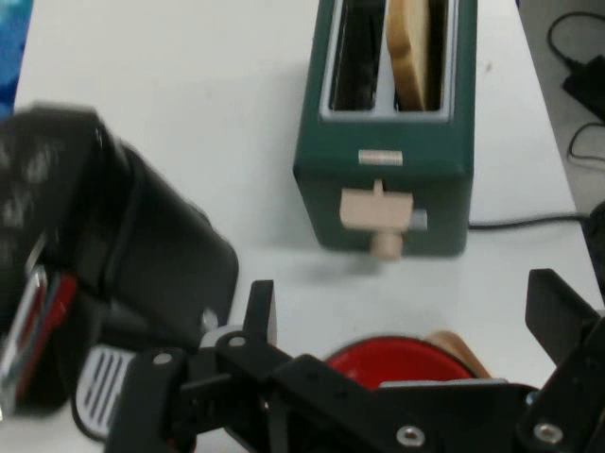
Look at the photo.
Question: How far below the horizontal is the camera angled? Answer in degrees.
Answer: 64

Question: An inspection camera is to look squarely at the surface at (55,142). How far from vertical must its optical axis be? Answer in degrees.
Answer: 9

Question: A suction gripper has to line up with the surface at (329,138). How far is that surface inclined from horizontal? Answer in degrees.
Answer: 4

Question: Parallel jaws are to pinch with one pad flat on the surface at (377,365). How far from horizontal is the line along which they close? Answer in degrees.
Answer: 33

